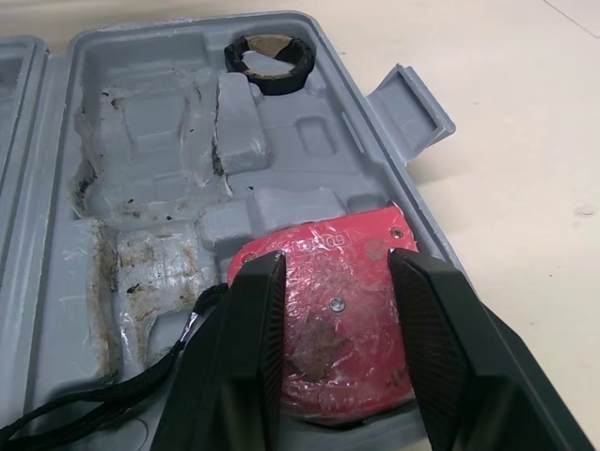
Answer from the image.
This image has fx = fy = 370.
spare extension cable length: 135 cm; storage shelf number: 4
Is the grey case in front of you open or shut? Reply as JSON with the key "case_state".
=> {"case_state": "open"}
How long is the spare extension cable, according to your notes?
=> 135 cm
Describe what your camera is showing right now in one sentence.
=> Two black gripper fingers are positioned on either side of a worn red object with screws in it, inside a scuffed grey moulded tray that also holds a black ring-shaped roll and some dark cables, on a pale surface.
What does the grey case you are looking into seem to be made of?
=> Moulded plastic
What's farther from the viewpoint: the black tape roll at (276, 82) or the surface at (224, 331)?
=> Between the black tape roll at (276, 82) and the surface at (224, 331), the greater distance from the camera belongs to the black tape roll at (276, 82).
